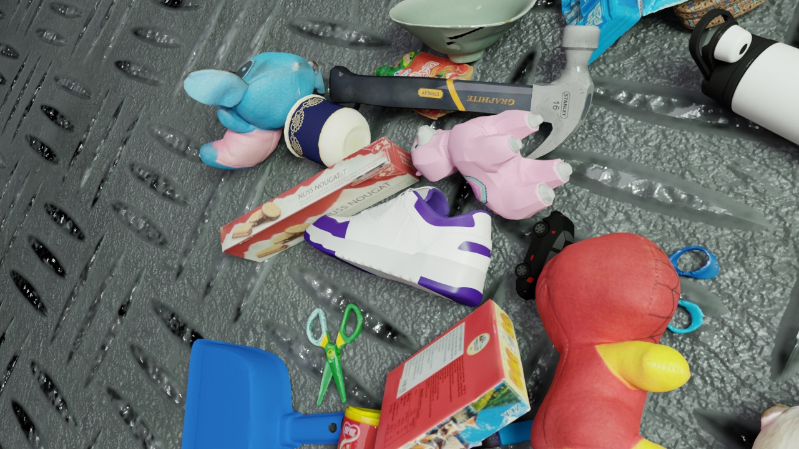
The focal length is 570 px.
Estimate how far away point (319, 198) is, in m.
0.70
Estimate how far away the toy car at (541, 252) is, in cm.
55.7
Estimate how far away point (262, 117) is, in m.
0.72
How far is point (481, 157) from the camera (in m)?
0.56
